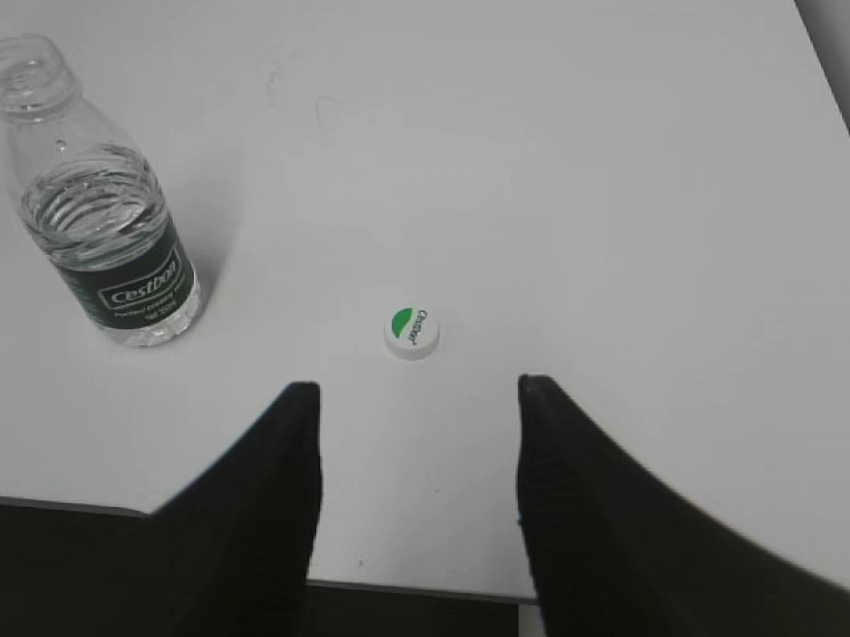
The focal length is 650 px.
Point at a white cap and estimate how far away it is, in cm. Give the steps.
Pixel: (412, 331)
Edges: (389, 345), (436, 321)
Size in the image = sqrt((436 - 389)**2 + (345 - 321)**2) = 53 px
True size ~ 3.1 cm
Distance = focal length * true size / size in the image = 650 * 3.1 / 53 = 38.0 cm
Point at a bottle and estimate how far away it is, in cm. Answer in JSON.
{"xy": [93, 209], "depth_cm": 28.5}
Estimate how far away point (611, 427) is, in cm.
34.8
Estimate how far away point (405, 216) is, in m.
0.42
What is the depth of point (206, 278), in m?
0.39
